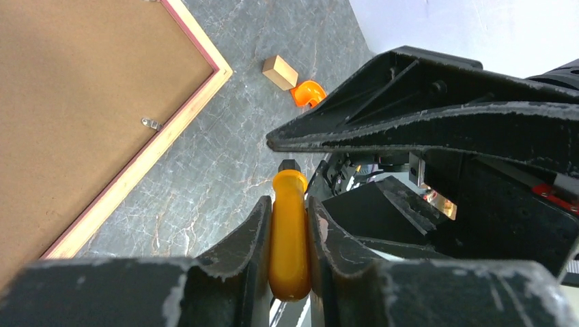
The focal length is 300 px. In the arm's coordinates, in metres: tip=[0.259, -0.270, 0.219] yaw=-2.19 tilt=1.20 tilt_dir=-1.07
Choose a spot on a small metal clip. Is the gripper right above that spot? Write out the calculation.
Small metal clip: at (149, 122)
Going straight down, the gripper lands at: (290, 201)
Error right in the picture ~ 0.007 m, after correcting for the viewing angle (in raw pixels, the point is left of the landing spot)
Error up in the picture ~ 0.078 m
Picture right, in the arm's axes = (cos(yaw), sin(yaw)) = (cos(-2.19), sin(-2.19)) = (-0.580, -0.814)
Picture up, in the arm's axes = (-sin(yaw), cos(yaw)) = (0.814, -0.580)
Move = error right * picture right + error up * picture up = 0.007 * (-0.580, -0.814) + 0.078 * (0.814, -0.580) = (0.059, -0.051) m
New position = tip + move = (0.259, -0.270) + (0.059, -0.051) = (0.318, -0.321) m
Distance to move = sqrt(0.059**2 + (-0.051)**2) = 0.078 m
Lined up (within 0.02 m)? 0.078 >= 0.02, so no
